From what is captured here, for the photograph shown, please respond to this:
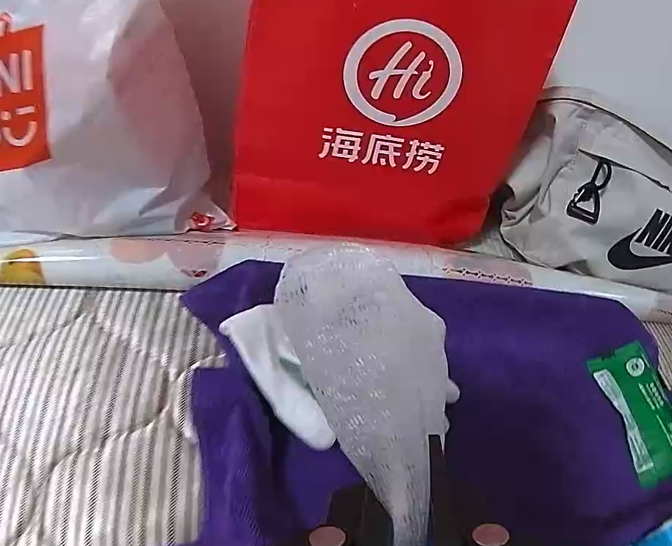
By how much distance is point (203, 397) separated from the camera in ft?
0.711

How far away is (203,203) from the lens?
36.9cm

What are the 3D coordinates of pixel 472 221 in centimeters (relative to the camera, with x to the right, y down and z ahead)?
(12.4, -4.9, 40.0)

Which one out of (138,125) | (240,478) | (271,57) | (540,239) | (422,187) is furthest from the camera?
(540,239)

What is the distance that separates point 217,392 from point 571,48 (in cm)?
46.8

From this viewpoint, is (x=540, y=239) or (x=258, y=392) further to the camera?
(x=540, y=239)

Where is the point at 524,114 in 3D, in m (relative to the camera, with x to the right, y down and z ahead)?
(0.146, -0.133, 0.327)

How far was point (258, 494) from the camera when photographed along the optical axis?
7.49 inches

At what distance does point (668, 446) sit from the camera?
9.96 inches

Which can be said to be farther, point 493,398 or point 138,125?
point 493,398

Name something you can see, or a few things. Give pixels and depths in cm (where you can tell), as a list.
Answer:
- white plastic bag [66, 45]: 20.6 cm
- translucent white mesh pouch [367, 338]

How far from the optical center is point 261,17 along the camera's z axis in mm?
269

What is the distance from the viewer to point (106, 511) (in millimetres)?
196

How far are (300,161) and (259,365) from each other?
7.44 inches

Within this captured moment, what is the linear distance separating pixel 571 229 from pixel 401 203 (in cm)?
16.3

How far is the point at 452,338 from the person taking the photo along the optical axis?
325 mm

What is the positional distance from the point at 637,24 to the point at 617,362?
1.251 feet

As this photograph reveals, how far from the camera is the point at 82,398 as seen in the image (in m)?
0.243
